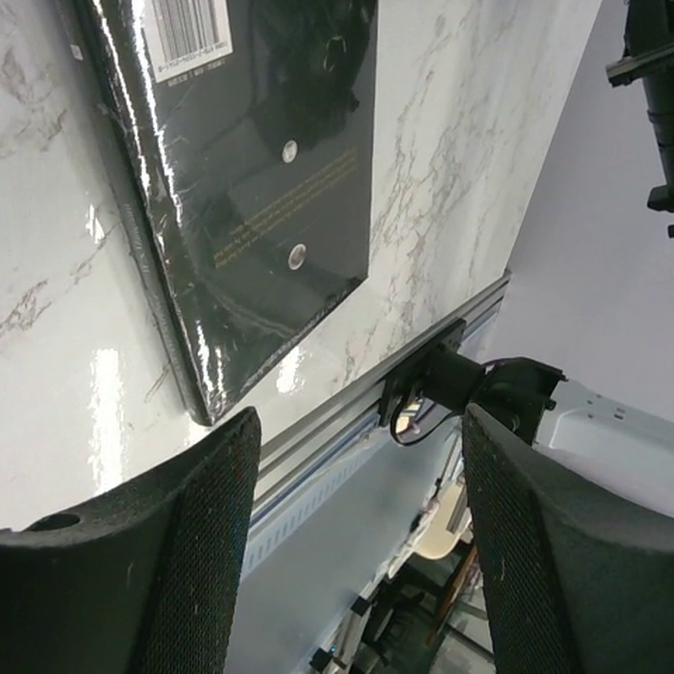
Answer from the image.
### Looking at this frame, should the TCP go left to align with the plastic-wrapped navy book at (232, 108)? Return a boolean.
True

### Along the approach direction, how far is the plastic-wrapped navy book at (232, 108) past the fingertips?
About 11.6 centimetres.

